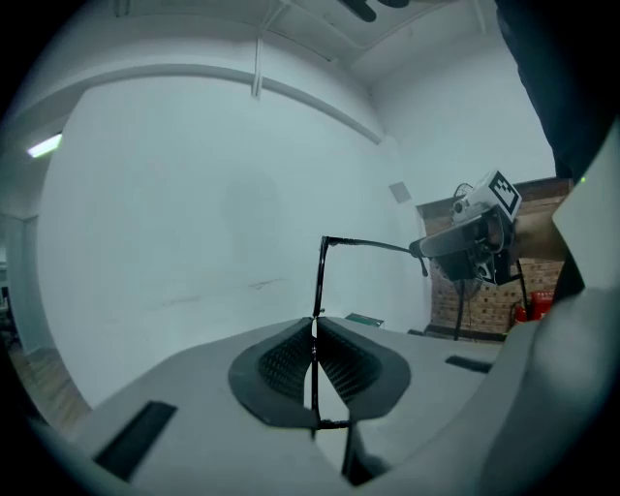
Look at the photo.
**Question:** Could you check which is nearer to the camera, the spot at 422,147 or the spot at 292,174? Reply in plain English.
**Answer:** Comparing how far the spot at 422,147 and the spot at 292,174 are from the camera, the nearer is the spot at 292,174.

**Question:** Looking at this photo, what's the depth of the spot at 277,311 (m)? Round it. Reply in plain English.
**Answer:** The picture puts the spot at 277,311 at a depth of 0.56 metres.

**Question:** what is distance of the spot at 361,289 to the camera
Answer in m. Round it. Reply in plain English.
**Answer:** Measured from the camera, the spot at 361,289 is 0.87 metres away.

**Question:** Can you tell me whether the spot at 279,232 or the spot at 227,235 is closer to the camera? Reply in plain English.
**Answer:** Checking the spot at 279,232 against the spot at 227,235, the one with less depth is the spot at 227,235.

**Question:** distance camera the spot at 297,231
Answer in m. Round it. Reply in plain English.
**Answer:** Relative to the camera, the spot at 297,231 sits at a depth of 0.64 metres.

